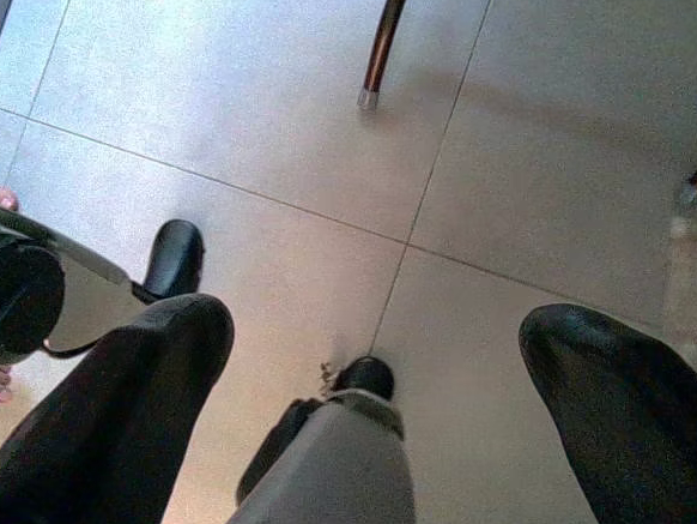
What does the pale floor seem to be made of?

Ceramic or stone tiles

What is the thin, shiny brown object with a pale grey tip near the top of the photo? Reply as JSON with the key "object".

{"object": "furniture leg"}

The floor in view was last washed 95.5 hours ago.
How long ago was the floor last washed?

95.5 hours ago

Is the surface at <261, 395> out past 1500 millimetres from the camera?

No

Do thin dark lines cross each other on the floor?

Yes, they do

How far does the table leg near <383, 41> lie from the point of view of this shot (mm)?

542 millimetres

